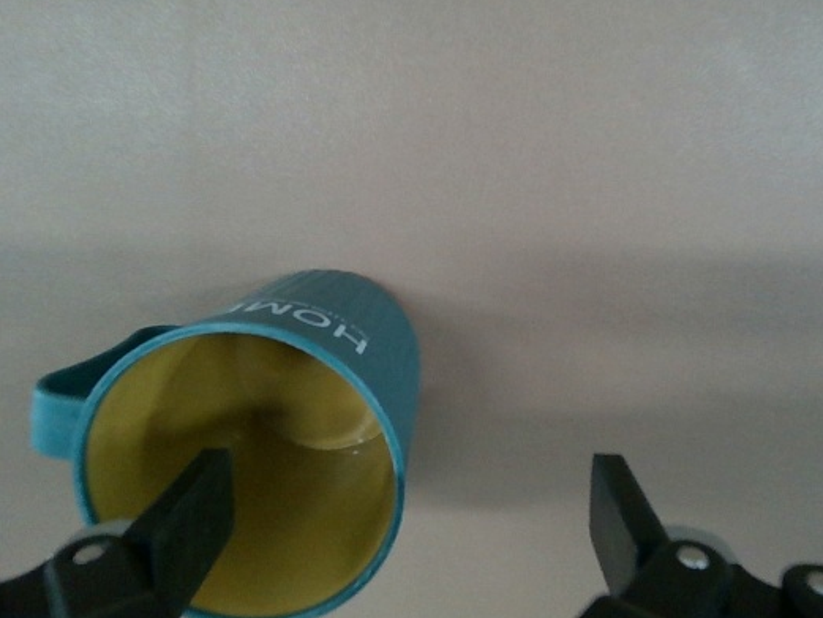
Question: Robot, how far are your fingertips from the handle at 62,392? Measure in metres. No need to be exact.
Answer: 0.10 metres.

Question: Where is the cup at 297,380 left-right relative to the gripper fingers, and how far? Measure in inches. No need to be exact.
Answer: Left: 2 inches.

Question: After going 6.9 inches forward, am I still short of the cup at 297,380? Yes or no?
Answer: No.

